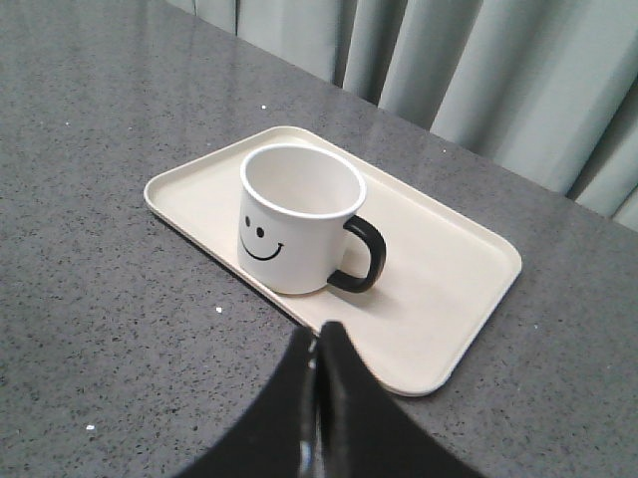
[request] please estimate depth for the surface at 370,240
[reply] 34 cm
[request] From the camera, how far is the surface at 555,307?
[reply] 43 cm
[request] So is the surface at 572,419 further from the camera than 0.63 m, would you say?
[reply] no
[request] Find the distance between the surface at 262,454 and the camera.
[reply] 7 cm
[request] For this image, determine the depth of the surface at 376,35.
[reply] 66 cm
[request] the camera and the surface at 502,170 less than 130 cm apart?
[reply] yes
